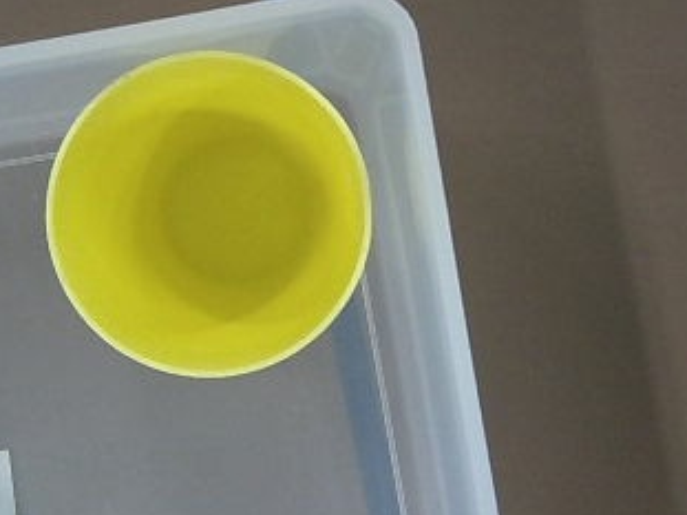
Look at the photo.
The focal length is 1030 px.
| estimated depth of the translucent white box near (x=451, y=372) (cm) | 30 |
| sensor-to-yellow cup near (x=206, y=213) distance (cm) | 30 |
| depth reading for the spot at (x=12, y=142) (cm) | 32 |
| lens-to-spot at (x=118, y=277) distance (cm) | 27 |
